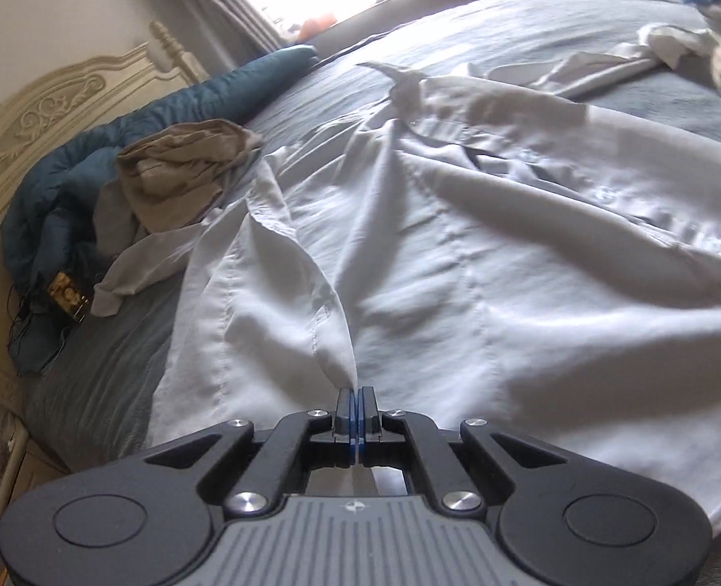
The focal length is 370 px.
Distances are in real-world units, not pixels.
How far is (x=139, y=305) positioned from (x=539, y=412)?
0.551 metres

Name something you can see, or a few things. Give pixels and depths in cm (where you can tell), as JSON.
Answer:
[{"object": "shirt", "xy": [456, 246], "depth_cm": 21.5}, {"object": "carved headboard", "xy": [48, 115]}, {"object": "teal quilt", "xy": [128, 138], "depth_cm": 90.7}]

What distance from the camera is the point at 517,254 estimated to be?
0.187m

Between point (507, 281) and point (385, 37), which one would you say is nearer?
point (507, 281)

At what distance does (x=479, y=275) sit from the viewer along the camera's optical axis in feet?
0.632

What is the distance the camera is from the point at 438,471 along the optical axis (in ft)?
0.215

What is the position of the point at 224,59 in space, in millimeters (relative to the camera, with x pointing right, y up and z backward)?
(-843, 1478, -1855)

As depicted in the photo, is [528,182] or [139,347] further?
[139,347]

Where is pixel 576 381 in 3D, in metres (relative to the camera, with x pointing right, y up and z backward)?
(0.086, -0.034, -0.125)

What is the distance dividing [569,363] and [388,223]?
165mm

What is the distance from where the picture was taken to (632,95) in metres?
0.227

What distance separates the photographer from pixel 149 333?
0.399 meters

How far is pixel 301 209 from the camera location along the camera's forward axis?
36.3 centimetres

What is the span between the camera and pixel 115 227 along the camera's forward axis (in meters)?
0.637

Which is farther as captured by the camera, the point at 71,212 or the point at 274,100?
the point at 274,100

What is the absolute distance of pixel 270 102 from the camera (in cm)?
121.6

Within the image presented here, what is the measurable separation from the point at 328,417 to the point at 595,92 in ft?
1.188

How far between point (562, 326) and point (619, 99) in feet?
0.829
